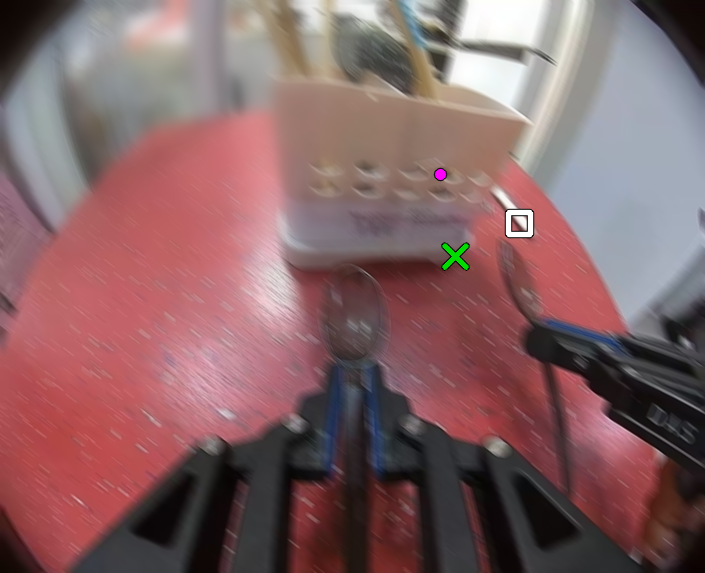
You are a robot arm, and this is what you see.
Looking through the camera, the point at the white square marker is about twenty-six centimetres away.
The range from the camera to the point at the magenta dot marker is fourteen centimetres.
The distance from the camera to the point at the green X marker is twenty-one centimetres.
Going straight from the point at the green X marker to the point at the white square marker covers thirteen centimetres.
